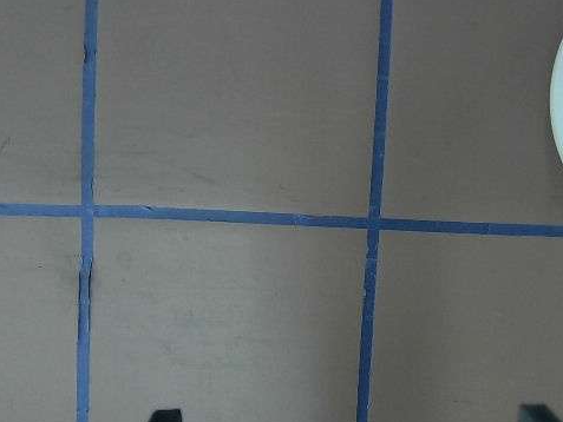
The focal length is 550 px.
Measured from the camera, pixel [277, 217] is 18.0 inches away.
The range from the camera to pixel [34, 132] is 18.0 inches.
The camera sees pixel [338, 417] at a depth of 18.4 inches.
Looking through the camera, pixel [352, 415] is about 18.4 inches away.
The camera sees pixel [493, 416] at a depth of 18.2 inches.
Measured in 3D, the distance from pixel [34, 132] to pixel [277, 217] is 8.3 inches.
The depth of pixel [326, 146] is 17.8 inches.
